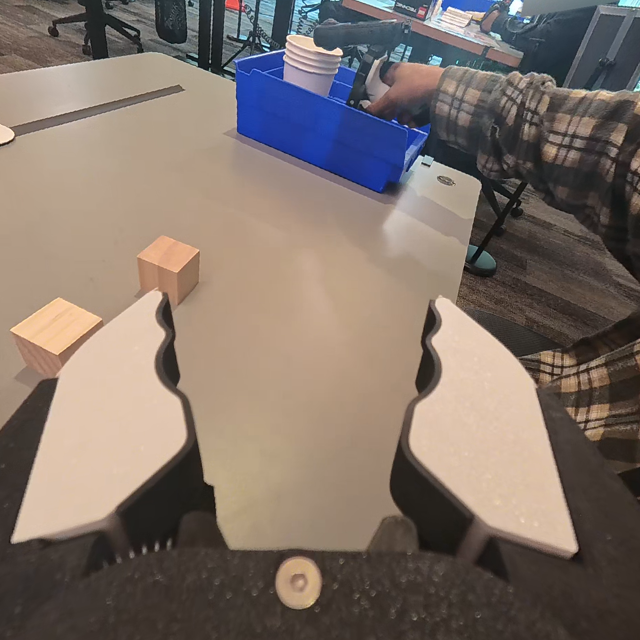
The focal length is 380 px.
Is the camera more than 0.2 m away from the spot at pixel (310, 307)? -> yes
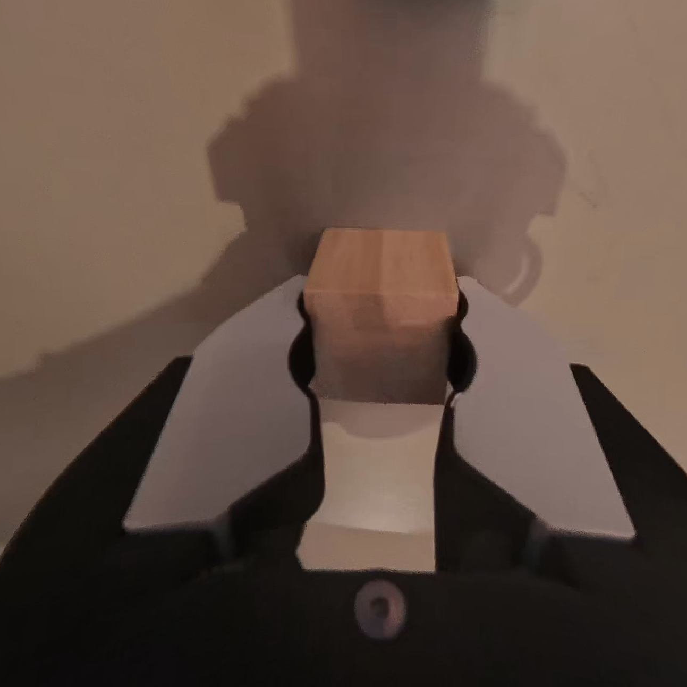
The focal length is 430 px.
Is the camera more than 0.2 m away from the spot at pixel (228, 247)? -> no
